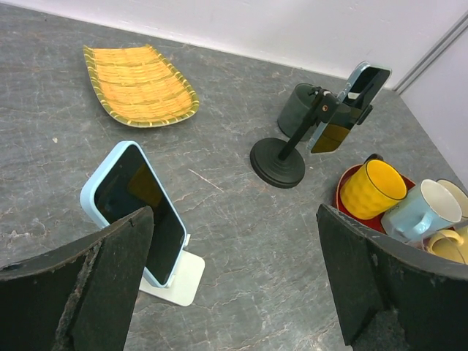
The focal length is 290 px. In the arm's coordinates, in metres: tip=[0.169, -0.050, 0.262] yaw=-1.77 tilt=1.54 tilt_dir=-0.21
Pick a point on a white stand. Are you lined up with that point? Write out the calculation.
White stand: at (179, 292)
Going straight down, the gripper lands at: (162, 315)
Gap right in the image ≈ 0.016 m
Gap up in the image ≈ 0.026 m
Image right, in the arm's axes = (cos(yaw), sin(yaw)) = (cos(-1.77), sin(-1.77)) = (-0.198, -0.980)
Image up, in the arm's axes = (-sin(yaw), cos(yaw)) = (0.980, -0.198)
Move = gap right × image right + gap up × image up = 0.016 × (-0.198, -0.980) + 0.026 × (0.980, -0.198) = (0.022, -0.021) m
Target = tip + move = (0.169, -0.050) + (0.022, -0.021) = (0.191, -0.071) m
Length of the move = √(0.022² + (-0.021)²) = 0.030 m
Lined up (within 0.02 m)? 0.030 ≥ 0.02, so no
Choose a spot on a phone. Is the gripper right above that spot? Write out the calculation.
Phone: at (368, 78)
Going straight down, the gripper lands at: (162, 315)
Gap right in the image ≈ 0.190 m
Gap up in the image ≈ 0.251 m
Image right, in the arm's axes = (cos(yaw), sin(yaw)) = (cos(-1.77), sin(-1.77)) = (-0.198, -0.980)
Image up, in the arm's axes = (-sin(yaw), cos(yaw)) = (0.980, -0.198)
Move = gap right × image right + gap up × image up = 0.190 × (-0.198, -0.980) + 0.251 × (0.980, -0.198) = (0.208, -0.236) m
Target = tip + move = (0.169, -0.050) + (0.208, -0.236) = (0.377, -0.286) m
Length of the move = √(0.208² + (-0.236)²) = 0.315 m
Lined up (within 0.02 m)? 0.315 ≥ 0.02, so no
